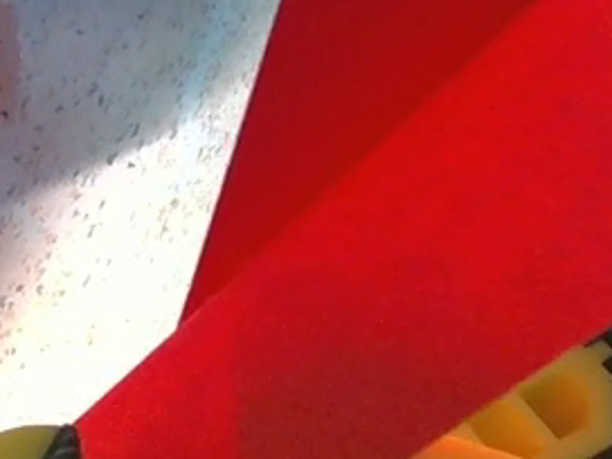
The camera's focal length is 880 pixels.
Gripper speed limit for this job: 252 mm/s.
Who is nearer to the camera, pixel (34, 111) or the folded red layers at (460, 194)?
Out of pixel (34, 111) and the folded red layers at (460, 194), closest to the camera is the folded red layers at (460, 194).
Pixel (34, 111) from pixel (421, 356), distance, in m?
Measured in 3D, the distance from pixel (34, 111) to pixel (421, 356) is 0.096 m.
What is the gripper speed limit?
252 mm/s
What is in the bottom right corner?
A yellow-orange part with hollows
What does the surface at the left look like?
It is a pale surface with small dark specks.
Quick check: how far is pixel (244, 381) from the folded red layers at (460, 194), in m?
As the crow flies, pixel (244, 381) to the folded red layers at (460, 194) is 0.030 m.
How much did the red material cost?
Can't tell from the photo
